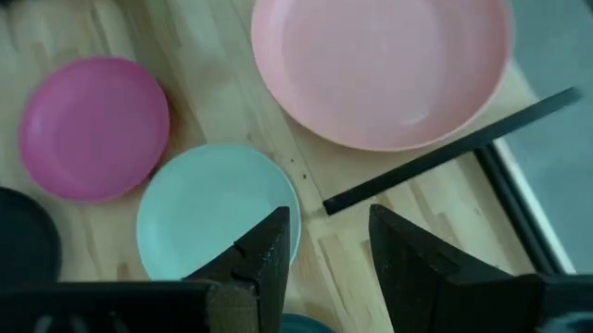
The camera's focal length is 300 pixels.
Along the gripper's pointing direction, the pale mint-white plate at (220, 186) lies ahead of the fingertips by 25.8 centimetres.
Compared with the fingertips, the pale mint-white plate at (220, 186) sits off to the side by 11.6 centimetres left.
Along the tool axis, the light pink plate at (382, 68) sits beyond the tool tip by 15.9 centimetres.
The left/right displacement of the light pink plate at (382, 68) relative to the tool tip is 5.3 centimetres right.
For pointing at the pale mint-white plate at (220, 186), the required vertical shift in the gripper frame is down.
